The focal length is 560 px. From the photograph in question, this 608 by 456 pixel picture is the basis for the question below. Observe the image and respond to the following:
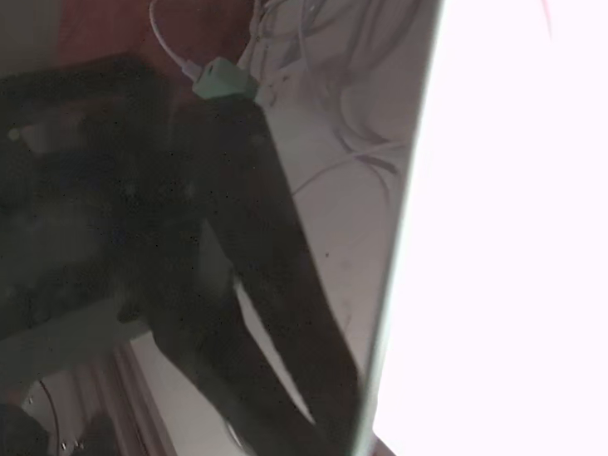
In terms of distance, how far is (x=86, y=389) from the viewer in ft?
0.243

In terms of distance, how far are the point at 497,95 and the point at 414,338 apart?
4.27 inches

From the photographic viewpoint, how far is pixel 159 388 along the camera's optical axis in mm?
79

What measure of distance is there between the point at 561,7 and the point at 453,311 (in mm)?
131

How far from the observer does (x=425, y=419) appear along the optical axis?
284 mm

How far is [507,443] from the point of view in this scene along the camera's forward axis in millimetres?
269

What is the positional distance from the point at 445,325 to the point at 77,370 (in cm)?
23.0

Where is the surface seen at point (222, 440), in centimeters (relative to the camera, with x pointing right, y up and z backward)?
(-1.2, -2.7, -8.3)

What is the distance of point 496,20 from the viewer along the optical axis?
0.976 feet

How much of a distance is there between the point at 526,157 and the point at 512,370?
0.082 m

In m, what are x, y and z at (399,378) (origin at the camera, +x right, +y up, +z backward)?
(0.036, -0.060, -0.292)

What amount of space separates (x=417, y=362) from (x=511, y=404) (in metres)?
0.036

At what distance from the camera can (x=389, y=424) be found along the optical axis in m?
0.291

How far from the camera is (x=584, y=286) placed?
0.872ft

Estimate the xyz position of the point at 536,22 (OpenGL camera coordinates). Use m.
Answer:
(0.097, 0.087, -0.289)

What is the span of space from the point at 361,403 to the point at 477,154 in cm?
21.9

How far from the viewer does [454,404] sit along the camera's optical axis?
0.280m

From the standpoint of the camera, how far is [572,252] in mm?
269
